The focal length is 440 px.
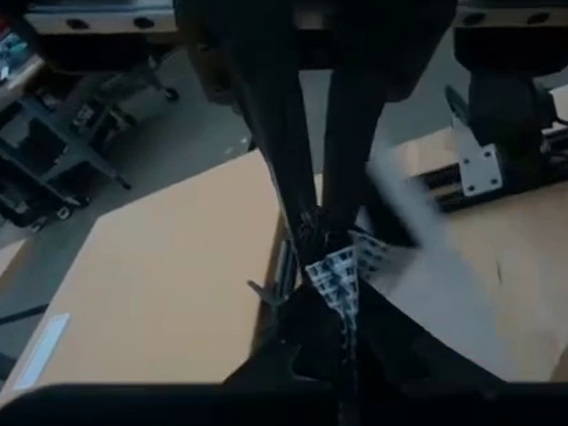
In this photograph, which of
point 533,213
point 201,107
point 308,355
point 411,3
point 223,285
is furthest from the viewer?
point 201,107

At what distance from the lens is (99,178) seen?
405.1 cm

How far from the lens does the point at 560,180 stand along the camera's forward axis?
0.545m

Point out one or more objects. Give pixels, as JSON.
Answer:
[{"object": "clear bubble-textured bag", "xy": [338, 269]}]

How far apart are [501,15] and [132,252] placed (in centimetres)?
111.4

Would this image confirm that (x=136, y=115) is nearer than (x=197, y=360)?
No

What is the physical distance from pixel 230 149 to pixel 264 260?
85.35 inches

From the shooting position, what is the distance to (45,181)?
370.7 cm

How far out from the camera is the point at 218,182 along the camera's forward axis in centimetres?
112.0

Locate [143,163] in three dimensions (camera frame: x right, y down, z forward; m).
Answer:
(-1.144, -0.400, 3.652)

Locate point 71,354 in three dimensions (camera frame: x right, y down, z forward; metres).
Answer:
(-0.465, 0.310, 0.984)

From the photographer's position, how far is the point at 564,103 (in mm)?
612

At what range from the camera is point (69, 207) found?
3.868 metres

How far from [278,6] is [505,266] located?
50.1 cm

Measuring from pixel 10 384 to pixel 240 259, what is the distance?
0.675 m

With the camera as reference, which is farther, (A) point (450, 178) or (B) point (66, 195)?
(B) point (66, 195)

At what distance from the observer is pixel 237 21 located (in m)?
0.119

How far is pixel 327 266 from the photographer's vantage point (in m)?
0.101
